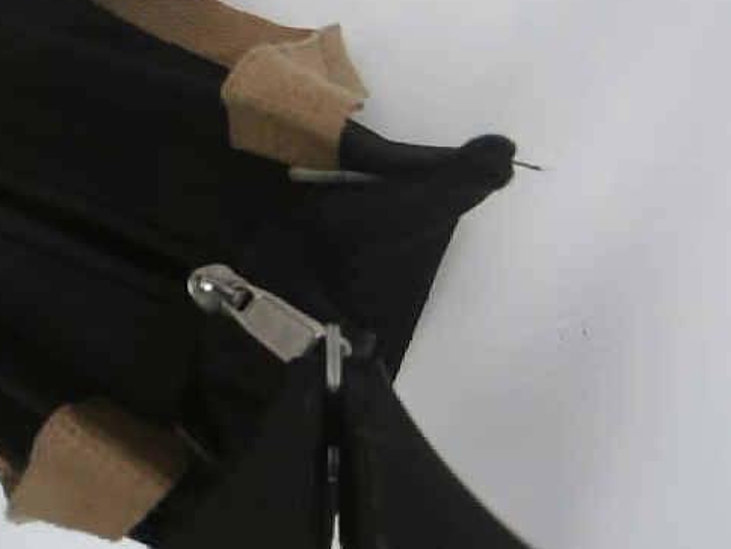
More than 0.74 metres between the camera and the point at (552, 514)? no
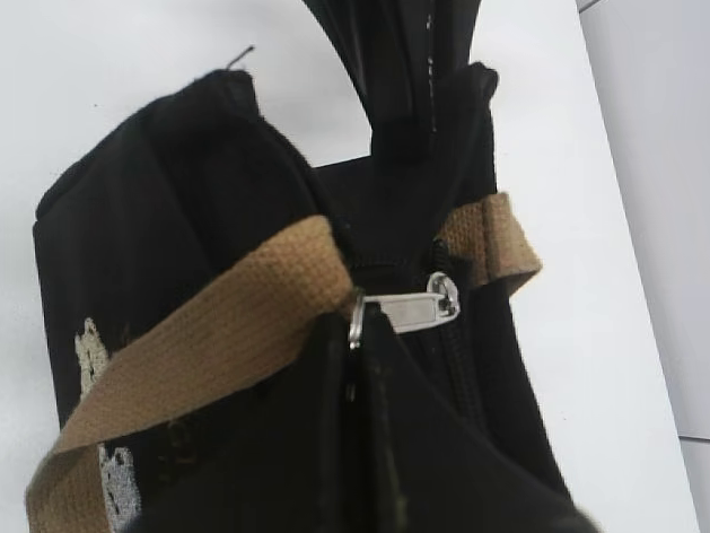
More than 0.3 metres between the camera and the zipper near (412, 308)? no
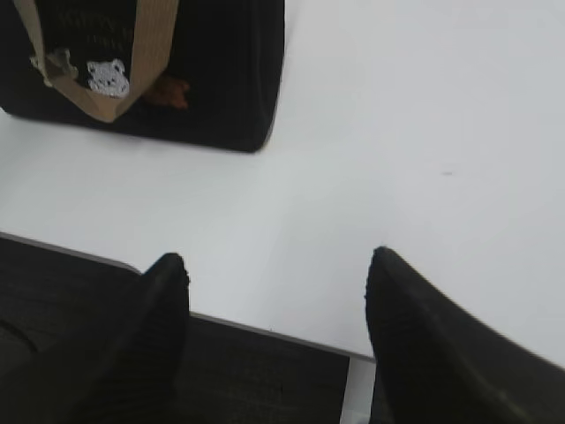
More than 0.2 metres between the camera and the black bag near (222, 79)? yes
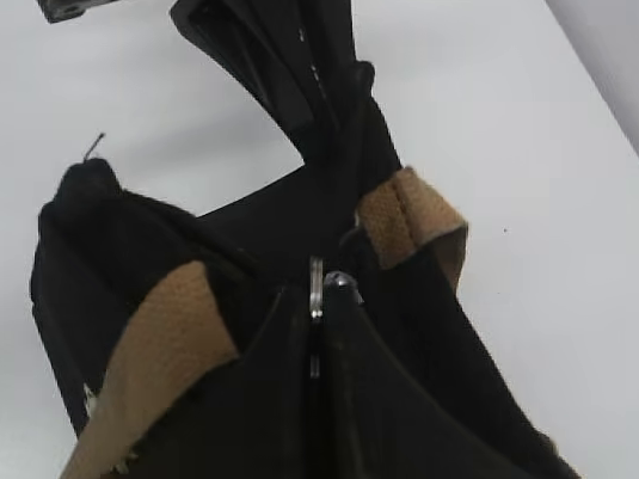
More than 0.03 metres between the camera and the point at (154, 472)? yes
